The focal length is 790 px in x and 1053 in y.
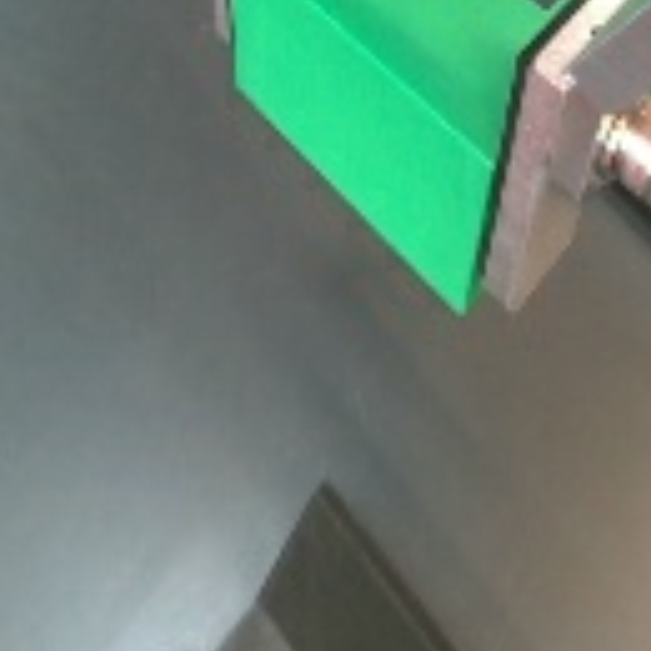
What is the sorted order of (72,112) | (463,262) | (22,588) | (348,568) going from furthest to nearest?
(72,112), (22,588), (348,568), (463,262)

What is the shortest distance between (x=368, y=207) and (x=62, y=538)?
0.157 m

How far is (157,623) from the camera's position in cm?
25.1

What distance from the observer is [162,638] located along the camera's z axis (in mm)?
250

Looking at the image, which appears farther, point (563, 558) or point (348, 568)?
point (563, 558)

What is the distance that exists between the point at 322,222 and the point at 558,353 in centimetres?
9.3

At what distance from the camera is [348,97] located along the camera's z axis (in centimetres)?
14.3

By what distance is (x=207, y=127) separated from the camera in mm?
308

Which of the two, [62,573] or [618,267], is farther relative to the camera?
[618,267]

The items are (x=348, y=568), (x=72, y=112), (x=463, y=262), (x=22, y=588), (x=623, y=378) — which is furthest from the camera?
(x=72, y=112)

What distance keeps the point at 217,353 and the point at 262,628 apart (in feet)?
0.242

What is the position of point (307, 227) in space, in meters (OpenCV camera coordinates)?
(-0.006, -0.028, 0.295)

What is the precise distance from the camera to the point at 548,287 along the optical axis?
0.288m

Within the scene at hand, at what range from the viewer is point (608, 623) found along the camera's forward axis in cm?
25.2

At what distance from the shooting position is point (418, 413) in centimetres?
27.3

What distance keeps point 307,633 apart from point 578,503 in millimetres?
97

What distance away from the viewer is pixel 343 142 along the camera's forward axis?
150 millimetres

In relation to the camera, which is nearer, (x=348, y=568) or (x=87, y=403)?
(x=348, y=568)

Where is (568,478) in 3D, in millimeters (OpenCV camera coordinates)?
(82, 39, 267)

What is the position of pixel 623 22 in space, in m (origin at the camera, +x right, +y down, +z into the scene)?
(0.038, -0.029, 0.099)

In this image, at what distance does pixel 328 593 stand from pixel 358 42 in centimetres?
13.4

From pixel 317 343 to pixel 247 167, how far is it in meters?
0.061

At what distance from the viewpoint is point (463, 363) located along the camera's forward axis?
0.279m
